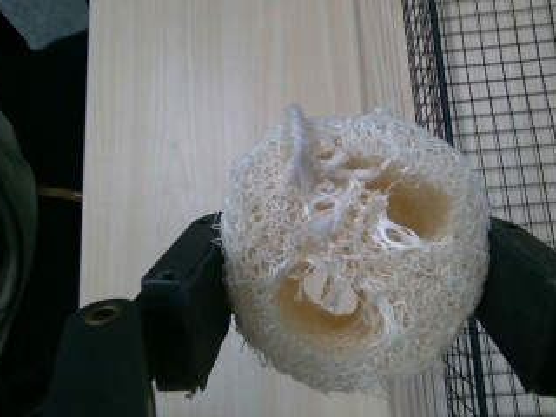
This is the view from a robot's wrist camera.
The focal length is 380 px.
**distance from camera to the pale loofah sponge located at (355, 252)?**
7.6 centimetres

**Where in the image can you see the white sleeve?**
no white sleeve in this image

